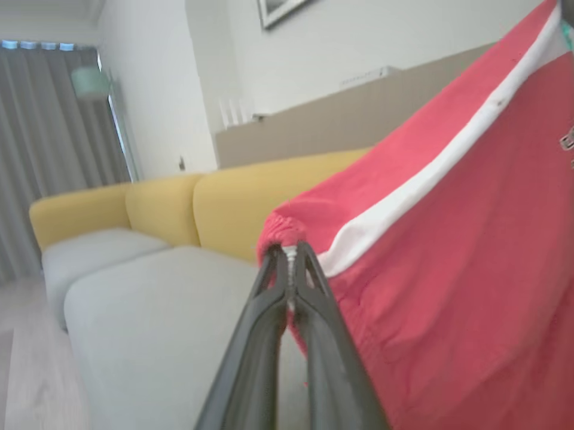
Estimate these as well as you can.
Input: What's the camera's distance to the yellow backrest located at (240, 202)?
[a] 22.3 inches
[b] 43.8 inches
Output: [b] 43.8 inches
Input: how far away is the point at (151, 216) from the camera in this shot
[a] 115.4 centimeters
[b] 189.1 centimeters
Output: [b] 189.1 centimeters
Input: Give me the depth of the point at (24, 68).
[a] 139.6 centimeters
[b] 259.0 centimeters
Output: [b] 259.0 centimeters
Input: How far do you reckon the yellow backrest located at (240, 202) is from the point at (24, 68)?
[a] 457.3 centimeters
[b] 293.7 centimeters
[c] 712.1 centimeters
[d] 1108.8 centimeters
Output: [b] 293.7 centimeters
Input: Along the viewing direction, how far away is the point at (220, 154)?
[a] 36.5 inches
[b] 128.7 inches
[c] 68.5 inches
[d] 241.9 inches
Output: [c] 68.5 inches
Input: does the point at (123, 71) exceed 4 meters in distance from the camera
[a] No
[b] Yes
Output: [a] No
